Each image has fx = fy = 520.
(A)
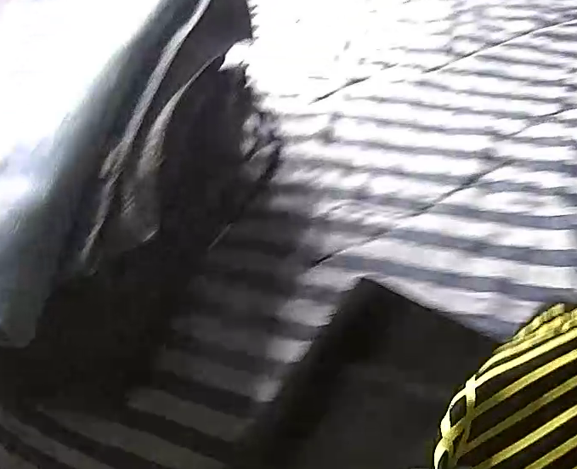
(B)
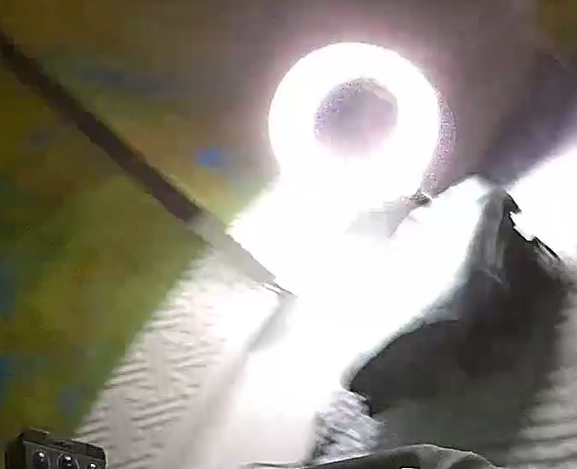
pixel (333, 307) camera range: 40.8 inches.
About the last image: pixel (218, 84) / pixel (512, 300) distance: 31.1 inches.
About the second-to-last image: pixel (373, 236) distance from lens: 10.9 inches.
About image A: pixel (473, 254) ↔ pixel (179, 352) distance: 6.3 inches.
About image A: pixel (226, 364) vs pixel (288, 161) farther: Pixel (288, 161).
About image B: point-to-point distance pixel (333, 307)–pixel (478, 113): 31.1 inches.
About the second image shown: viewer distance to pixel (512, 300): 23.0 inches.
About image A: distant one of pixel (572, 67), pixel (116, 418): Pixel (572, 67).
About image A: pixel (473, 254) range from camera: 9.9 inches.
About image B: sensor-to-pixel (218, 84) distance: 43.8 inches.
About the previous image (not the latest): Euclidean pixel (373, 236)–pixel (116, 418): 6.5 inches.
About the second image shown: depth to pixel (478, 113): 56.9 inches.
